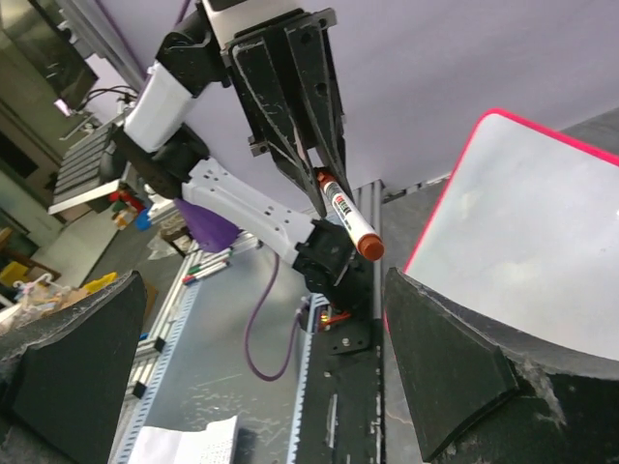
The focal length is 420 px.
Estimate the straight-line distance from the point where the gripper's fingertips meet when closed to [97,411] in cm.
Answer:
6.7

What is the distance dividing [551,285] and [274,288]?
21.42 inches

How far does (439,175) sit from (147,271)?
3024 mm

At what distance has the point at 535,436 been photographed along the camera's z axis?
6.9cm

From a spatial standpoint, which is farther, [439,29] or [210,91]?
[210,91]

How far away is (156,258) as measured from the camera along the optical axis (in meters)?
3.48

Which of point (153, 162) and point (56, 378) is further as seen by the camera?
point (153, 162)

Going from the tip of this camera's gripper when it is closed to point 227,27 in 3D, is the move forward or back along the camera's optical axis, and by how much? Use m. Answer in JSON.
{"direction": "forward", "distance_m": 0.132}

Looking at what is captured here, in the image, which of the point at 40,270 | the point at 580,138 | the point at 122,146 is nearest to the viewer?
the point at 122,146

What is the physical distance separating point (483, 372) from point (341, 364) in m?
0.54

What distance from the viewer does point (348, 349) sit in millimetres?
600

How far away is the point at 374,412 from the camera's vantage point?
521mm

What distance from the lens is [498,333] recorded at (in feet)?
0.30

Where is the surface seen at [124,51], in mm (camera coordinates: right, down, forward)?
(-343, -335, 742)

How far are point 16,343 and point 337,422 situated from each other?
0.52m

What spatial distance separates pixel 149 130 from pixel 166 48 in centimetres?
14.8

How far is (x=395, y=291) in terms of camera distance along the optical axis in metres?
0.14

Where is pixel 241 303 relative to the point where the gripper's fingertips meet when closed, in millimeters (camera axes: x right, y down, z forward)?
(-125, 128, 700)

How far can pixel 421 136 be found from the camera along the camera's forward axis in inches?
32.20

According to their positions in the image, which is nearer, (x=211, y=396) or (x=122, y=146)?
(x=122, y=146)

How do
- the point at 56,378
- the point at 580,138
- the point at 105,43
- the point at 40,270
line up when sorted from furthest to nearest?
the point at 40,270, the point at 105,43, the point at 580,138, the point at 56,378

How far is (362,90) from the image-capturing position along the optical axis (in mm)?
773

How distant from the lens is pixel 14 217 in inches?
187.66

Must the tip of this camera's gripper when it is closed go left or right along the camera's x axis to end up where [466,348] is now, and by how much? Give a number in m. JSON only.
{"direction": "right", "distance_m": 0.049}

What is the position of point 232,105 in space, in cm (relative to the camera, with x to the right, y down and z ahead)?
(-15.3, -24.9, 81.3)

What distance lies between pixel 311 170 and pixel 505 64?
587 millimetres

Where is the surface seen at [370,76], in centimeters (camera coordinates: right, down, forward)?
(10.7, -27.5, 75.4)
